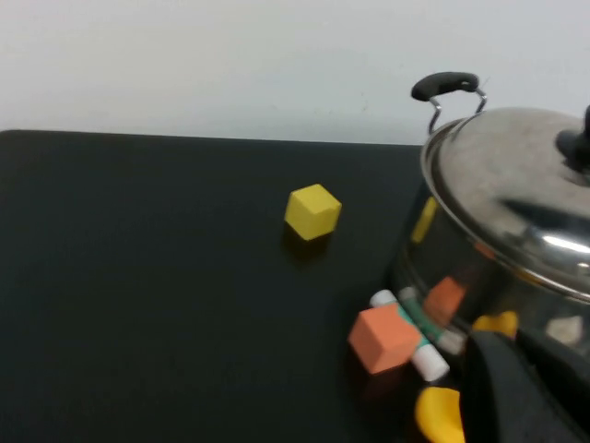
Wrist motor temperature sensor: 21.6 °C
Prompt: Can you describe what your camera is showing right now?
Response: A dark tabletop against a pale wall holds a shiny metal pot with a lid, a yellow cube, an orange cube, a white and green tube-like object and a yellow-orange object partly hidden by dark gripper fingers.

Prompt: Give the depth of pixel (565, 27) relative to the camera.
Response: That's 69.8 centimetres.

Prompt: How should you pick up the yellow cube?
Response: Close the gripper gently on two opposite sides of the cube and lift it straight up.

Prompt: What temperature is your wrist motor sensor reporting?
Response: My wrist motor sensor reports 21.6 °C.

